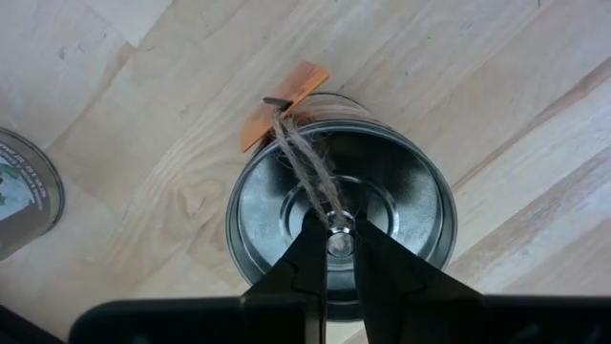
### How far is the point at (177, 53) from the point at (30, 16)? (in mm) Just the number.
76

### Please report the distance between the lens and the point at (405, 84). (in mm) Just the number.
175

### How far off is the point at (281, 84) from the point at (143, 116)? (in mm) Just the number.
83

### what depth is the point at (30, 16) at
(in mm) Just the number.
160

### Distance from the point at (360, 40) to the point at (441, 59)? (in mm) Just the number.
47

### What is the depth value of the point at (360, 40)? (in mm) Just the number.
166

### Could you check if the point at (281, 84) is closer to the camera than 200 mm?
yes

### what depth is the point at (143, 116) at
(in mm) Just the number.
179

